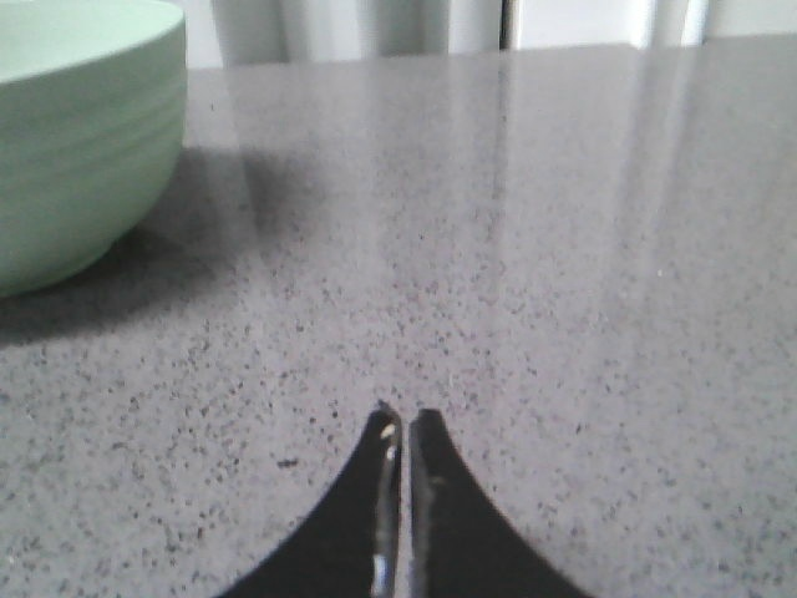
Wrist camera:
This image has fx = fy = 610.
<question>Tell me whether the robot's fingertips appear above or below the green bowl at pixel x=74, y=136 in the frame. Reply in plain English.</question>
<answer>In the frame, the robot's fingertips are below the green bowl at pixel x=74, y=136.</answer>
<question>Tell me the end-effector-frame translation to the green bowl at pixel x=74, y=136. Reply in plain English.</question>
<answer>The hand-frame displacement from the fingertips to the green bowl at pixel x=74, y=136 is 4.4in to the left, 1.8in up and 4.6in forward.</answer>
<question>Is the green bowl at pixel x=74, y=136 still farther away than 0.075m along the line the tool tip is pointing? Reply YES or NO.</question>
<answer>YES</answer>
